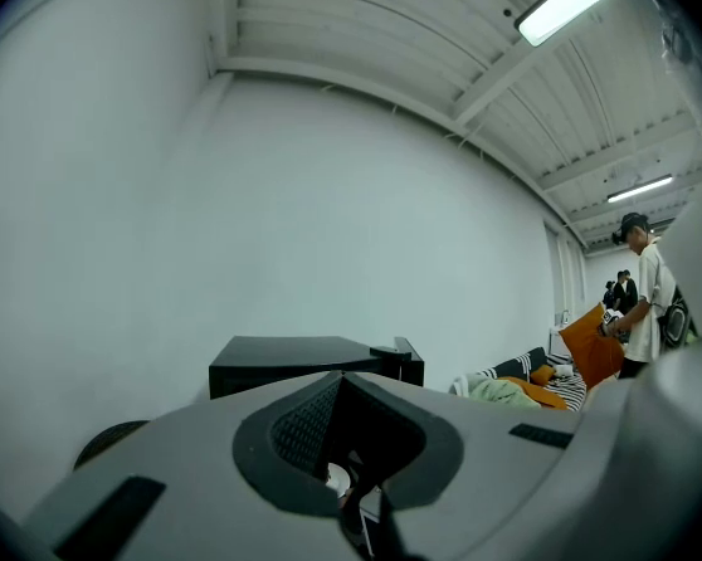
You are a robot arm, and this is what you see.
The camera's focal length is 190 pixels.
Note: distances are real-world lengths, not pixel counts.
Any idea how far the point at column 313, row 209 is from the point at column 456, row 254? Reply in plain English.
The Euclidean distance from the point at column 313, row 209 to the point at column 456, row 254 measures 0.979m.
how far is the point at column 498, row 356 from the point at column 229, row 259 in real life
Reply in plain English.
A string stretched from the point at column 229, row 259 to the point at column 498, row 356 would measure 2.015m.
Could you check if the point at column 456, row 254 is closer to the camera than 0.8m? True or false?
False.
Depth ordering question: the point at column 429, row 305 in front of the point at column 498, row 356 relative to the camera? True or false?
True.
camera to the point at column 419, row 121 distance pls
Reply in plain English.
The point at column 419, row 121 appears at a camera distance of 1.308m.
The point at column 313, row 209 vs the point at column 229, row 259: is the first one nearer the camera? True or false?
False.
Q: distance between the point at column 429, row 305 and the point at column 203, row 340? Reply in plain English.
The point at column 203, row 340 lies at a distance from the point at column 429, row 305 of about 1.192m.
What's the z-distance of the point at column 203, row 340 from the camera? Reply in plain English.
The point at column 203, row 340 appears at a camera distance of 0.672m.
